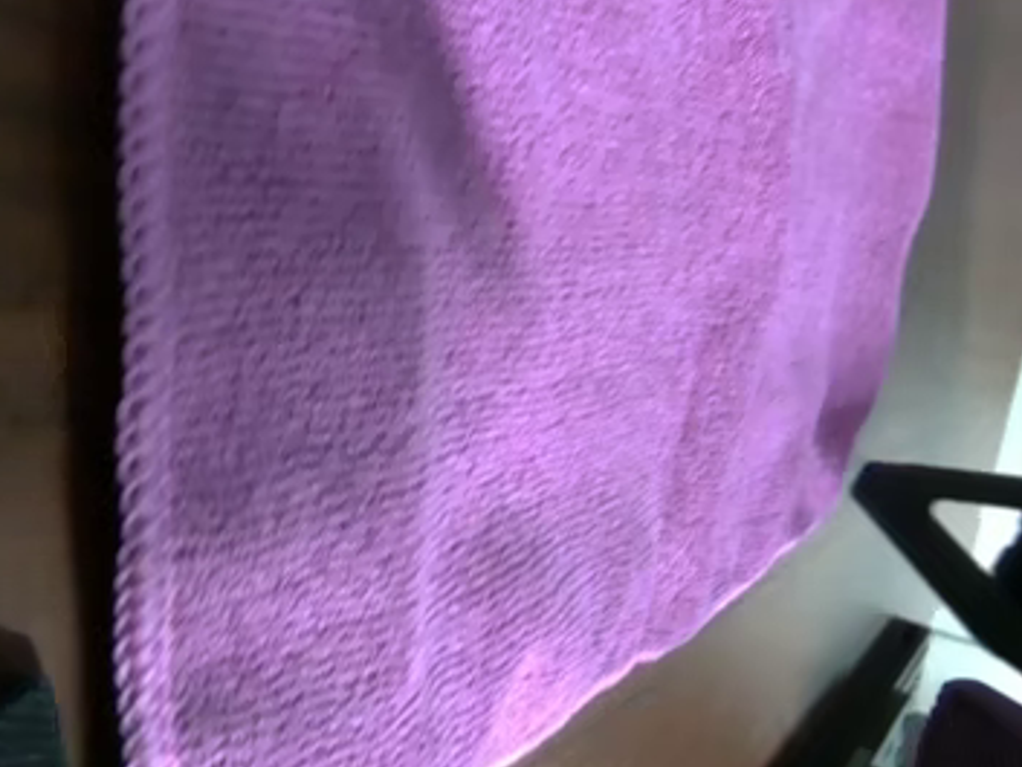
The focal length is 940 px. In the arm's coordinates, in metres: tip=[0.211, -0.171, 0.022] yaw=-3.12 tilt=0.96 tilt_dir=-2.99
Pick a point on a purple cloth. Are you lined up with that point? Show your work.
Purple cloth: pixel (534, 111)
Going straight down, the gripper lands at: (283, 634)
Error right in the picture ≈ 0.057 m
Error up in the picture ≈ 0.056 m
Picture right, in the arm's axes = (cos(yaw), sin(yaw)) = (cos(-3.12), sin(-3.12)) = (-1.000, -0.022)
Picture up, in the arm's axes = (-sin(yaw), cos(yaw)) = (0.022, -1.000)
Move = error right * picture right + error up * picture up = 0.057 * (-1.000, -0.022) + 0.056 * (0.022, -1.000) = (-0.056, -0.057) m
New position = tip + move = (0.211, -0.171) + (-0.056, -0.057) = (0.155, -0.228) m
Length of the move = sqrt((-0.056)^2 + (-0.057)^2) = 0.080 m
Lined up (within 0.02 m)? 0.080 >= 0.02, so no
